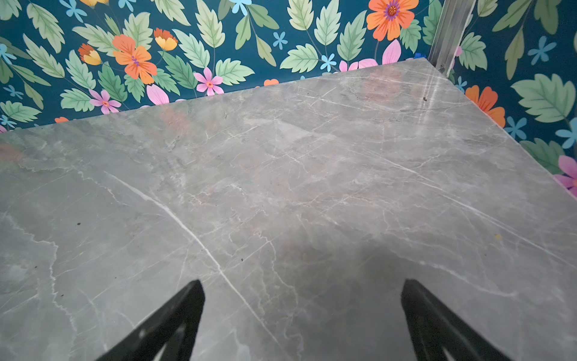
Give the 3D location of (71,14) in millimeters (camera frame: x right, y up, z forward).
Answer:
(-396, 254, 347)

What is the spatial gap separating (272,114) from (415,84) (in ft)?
0.770

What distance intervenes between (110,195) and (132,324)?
6.99 inches

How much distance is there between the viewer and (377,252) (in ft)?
0.575

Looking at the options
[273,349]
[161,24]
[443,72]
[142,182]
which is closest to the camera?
[273,349]

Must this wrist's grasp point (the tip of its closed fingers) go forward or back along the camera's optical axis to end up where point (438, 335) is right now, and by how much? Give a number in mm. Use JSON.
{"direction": "back", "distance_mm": 23}

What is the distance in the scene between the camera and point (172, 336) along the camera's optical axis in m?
0.077

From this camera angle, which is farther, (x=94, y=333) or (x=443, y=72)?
(x=443, y=72)

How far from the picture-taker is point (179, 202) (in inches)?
9.63

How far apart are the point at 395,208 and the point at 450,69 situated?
0.358 metres

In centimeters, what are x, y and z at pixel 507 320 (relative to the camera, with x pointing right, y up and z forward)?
(13.7, -9.2, 13.5)

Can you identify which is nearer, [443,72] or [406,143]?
[406,143]

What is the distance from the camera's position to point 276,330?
15.1 centimetres

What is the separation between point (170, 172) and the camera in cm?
28.1

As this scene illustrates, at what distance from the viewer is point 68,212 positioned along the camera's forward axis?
10.28 inches

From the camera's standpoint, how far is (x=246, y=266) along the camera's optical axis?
184 millimetres

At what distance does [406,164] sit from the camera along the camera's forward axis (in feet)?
0.754

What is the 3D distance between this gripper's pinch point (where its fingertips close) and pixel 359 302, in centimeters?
8.5

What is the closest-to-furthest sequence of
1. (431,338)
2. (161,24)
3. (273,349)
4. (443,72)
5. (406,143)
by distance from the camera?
(431,338), (273,349), (406,143), (161,24), (443,72)

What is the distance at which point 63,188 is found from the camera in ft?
0.962

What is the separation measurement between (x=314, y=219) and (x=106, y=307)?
20.0cm

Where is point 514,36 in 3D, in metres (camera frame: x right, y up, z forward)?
(0.287, 0.175, 0.274)

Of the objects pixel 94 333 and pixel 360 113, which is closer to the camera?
pixel 94 333

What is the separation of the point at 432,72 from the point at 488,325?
13.42 inches

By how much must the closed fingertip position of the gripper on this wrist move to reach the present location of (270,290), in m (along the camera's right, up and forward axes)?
(-0.026, -0.040, 0.074)

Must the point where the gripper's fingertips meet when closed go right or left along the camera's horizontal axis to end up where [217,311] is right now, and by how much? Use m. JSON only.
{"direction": "left", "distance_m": 0.069}

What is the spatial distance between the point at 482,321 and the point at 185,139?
39.3 cm
